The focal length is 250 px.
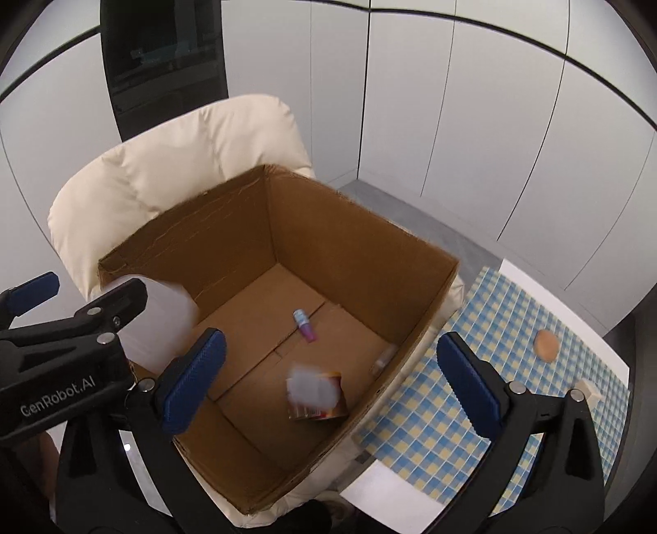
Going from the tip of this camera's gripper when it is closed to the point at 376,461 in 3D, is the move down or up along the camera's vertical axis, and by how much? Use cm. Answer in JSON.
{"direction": "down", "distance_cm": 21.7}

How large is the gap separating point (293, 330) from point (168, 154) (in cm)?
37.1

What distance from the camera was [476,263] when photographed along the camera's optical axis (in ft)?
3.54

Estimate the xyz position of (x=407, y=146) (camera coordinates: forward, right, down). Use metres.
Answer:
(1.150, 0.392, -0.574)

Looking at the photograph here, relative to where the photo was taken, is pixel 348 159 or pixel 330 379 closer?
pixel 330 379

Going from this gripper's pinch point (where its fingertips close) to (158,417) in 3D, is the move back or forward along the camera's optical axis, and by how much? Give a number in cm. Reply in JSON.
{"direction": "back", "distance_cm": 7.7}

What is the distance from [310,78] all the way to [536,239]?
1225 millimetres

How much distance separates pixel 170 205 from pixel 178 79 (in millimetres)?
750

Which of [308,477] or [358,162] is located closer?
[308,477]

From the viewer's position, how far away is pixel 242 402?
1.036 ft

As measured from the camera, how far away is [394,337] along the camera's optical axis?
1.229 feet

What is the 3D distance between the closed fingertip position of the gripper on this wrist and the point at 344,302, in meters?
0.29

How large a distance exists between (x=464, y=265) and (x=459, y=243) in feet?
0.50

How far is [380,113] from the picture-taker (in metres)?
1.14

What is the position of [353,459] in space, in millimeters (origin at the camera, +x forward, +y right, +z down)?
(288, 34, 294)

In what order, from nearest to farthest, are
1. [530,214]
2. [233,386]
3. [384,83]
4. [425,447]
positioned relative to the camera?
[425,447] → [233,386] → [530,214] → [384,83]

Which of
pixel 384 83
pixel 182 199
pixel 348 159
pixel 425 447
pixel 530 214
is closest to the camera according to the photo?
pixel 425 447

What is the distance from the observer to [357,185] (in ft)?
4.86

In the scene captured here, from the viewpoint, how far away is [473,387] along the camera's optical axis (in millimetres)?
72

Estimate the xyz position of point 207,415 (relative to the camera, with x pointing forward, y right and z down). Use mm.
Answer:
(230, -143, 182)

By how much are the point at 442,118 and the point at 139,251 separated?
1.18 metres

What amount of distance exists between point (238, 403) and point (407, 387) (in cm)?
24.7

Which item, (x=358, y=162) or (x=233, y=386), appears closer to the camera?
(x=233, y=386)

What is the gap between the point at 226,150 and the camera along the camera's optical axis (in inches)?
16.13

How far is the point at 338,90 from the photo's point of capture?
0.99m

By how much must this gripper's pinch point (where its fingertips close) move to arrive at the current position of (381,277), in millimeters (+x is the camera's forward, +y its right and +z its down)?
(189, 65, -15)

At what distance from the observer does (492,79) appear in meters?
0.65
